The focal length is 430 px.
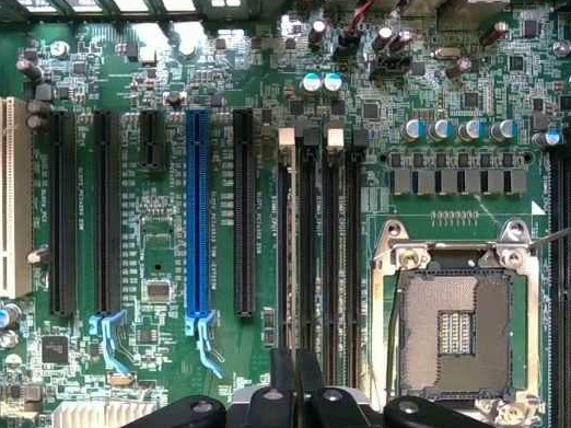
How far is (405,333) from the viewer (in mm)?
199

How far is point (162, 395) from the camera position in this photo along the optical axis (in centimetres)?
19.5

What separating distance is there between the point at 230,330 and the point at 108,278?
5.9 centimetres

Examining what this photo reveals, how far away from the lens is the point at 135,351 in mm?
194

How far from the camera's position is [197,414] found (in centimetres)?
9.1

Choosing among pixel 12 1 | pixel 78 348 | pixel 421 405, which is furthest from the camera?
pixel 78 348

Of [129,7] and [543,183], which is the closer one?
[129,7]

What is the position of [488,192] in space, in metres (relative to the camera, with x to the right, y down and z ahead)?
(0.090, -0.010, 0.195)

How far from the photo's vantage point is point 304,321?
196mm

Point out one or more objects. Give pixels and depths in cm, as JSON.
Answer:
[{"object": "CPU socket", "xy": [454, 333], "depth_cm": 20.0}]

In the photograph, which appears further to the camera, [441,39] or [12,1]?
[441,39]

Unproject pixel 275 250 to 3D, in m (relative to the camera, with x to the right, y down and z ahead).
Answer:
(-0.005, 0.016, 0.196)

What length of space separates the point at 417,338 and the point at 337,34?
0.14m

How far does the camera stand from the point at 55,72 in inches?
7.39

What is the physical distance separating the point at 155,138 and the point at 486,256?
15.7cm

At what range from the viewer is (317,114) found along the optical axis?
19.5 cm

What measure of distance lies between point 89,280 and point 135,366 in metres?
0.04

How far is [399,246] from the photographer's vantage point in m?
0.20
